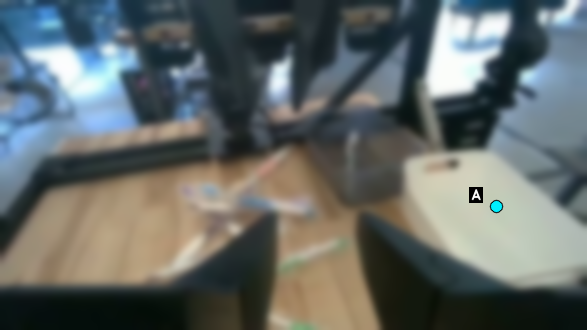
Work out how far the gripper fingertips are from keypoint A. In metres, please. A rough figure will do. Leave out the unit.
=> 0.41
